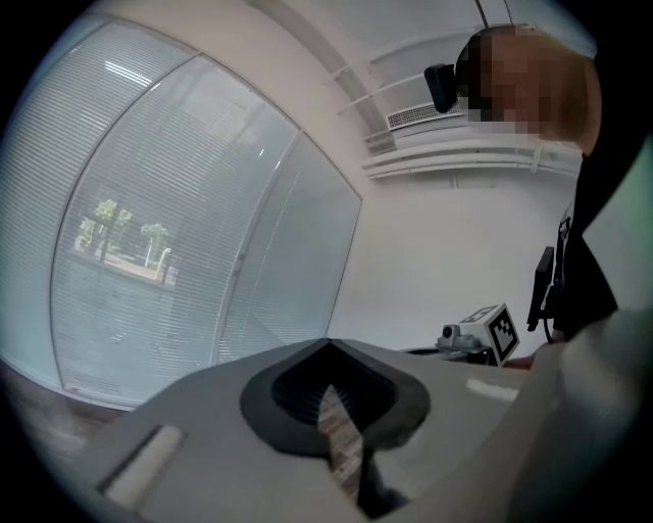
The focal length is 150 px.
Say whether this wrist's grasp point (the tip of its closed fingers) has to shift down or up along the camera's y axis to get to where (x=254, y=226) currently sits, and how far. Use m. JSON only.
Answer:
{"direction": "up", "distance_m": 0.290}

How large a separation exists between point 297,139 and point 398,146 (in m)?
1.273

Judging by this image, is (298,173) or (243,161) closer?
(243,161)

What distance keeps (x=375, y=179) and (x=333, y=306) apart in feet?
6.361

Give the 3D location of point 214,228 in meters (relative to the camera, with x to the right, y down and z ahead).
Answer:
(-0.673, -0.195, 0.783)

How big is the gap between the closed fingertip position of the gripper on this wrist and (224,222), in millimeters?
1002

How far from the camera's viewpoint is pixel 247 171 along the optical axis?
0.879 m

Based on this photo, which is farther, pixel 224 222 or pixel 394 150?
pixel 394 150

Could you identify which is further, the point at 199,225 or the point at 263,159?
the point at 263,159

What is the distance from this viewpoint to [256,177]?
3.060 feet

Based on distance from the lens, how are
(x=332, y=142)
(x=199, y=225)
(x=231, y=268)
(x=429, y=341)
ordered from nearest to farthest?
(x=199, y=225), (x=231, y=268), (x=429, y=341), (x=332, y=142)

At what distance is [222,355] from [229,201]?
1.010 m

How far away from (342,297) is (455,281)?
3.822 feet

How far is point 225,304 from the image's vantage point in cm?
85.5

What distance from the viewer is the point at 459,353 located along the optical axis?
0.142 m

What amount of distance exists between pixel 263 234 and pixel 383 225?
1.367 metres

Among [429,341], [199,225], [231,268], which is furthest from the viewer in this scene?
[429,341]

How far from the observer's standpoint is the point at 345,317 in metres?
1.580

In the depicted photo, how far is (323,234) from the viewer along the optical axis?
4.801 feet

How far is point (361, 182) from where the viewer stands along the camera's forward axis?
6.203 ft

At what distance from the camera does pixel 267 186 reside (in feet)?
3.293

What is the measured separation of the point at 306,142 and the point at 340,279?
1.423 metres

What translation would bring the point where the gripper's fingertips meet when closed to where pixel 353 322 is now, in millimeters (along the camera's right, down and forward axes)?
(250, 578, 1411)

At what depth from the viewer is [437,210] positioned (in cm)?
151.2

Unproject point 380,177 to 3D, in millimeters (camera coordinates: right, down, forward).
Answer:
(729, -1192, 1968)

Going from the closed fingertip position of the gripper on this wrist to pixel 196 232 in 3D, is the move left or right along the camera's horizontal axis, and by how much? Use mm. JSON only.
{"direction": "left", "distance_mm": 753}

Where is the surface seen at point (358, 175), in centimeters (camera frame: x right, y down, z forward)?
(39.1, -112.1, 183.5)
